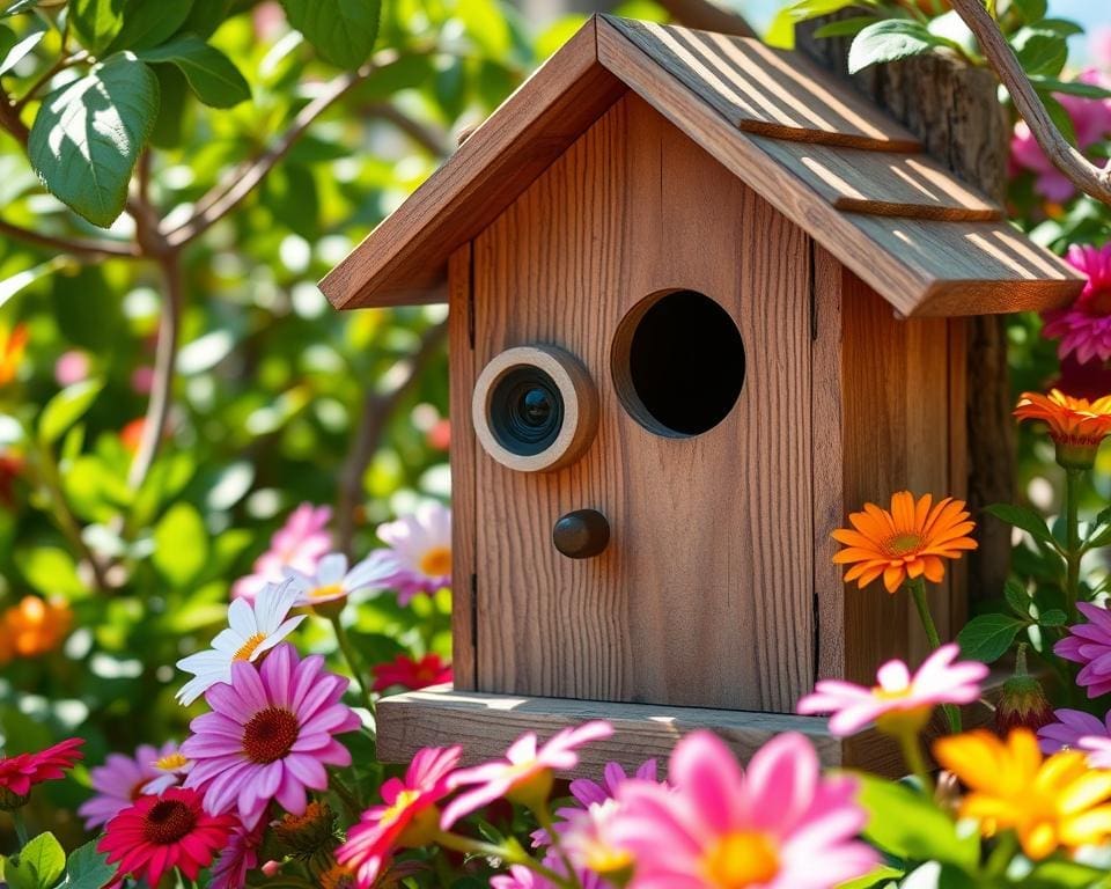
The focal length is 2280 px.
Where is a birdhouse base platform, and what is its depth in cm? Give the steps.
Location: (627, 722)
Edge pixels: (377, 722), (984, 722)
Size in the image = 984 - 377 = 607 px
Actual size ≈ 20.1 cm
Depth = focal length * actual size / size in the image = 2280 * 20.1 / 607 = 75.5 cm
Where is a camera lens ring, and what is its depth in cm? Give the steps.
Location: (535, 408)
Edge pixels: (531, 471), (538, 345)
Size in the image = sqrt((538 - 531)^2 + (471 - 345)^2) = 126 px
Actual size ≈ 4.4 cm
Depth = focal length * actual size / size in the image = 2280 * 4.4 / 126 = 79.6 cm
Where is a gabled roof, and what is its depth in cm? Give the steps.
Location: (755, 144)
Edge pixels: (454, 155), (1079, 277)
Size in the image = sqrt((1079 - 454)^2 + (277 - 155)^2) = 637 px
Actual size ≈ 21.3 cm
Depth = focal length * actual size / size in the image = 2280 * 21.3 / 637 = 76.2 cm
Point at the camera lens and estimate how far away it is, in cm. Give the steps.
Location: (525, 411)
Edge pixels: (524, 456), (527, 366)
Size in the image = sqrt((527 - 524)^2 + (456 - 366)^2) = 90 px
Actual size ≈ 3.2 cm
Depth = focal length * actual size / size in the image = 2280 * 3.2 / 90 = 81.1 cm
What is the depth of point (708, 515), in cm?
76.1
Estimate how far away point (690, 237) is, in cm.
76.6
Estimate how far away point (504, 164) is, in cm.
77.8
